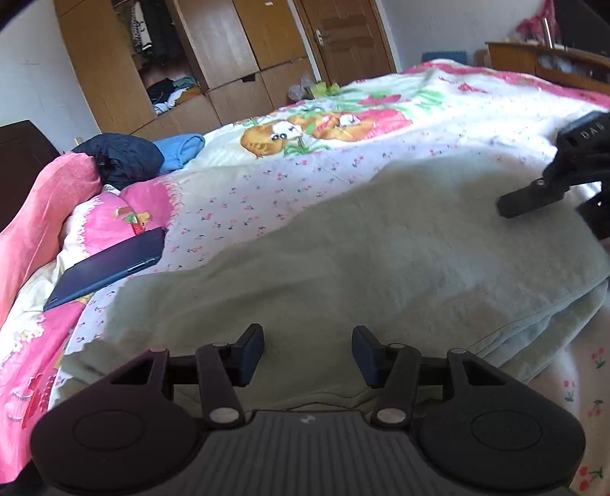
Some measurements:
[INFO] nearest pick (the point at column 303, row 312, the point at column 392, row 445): point at column 392, row 445
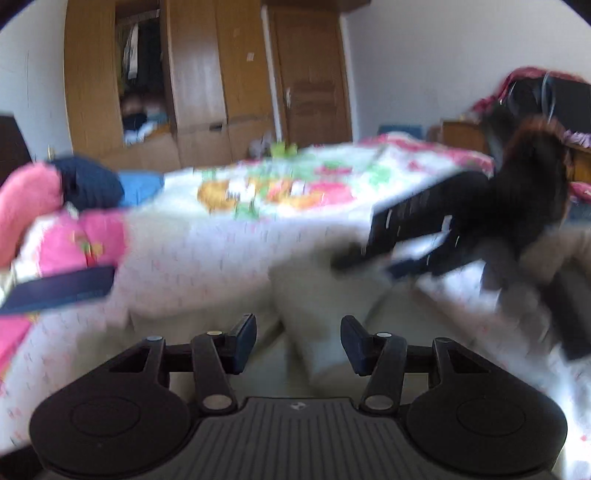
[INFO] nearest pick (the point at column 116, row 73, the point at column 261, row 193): point at column 261, row 193
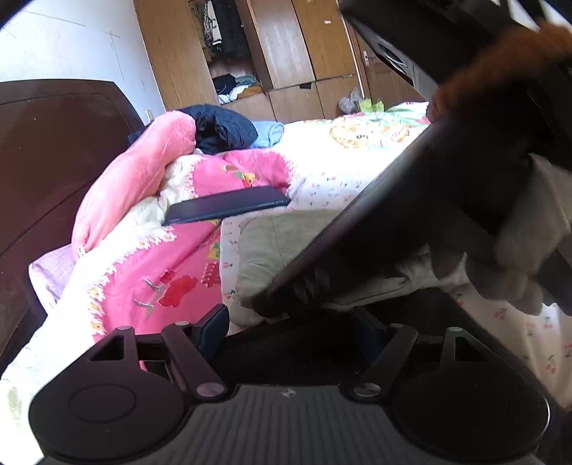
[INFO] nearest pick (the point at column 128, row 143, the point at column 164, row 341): point at column 164, row 341
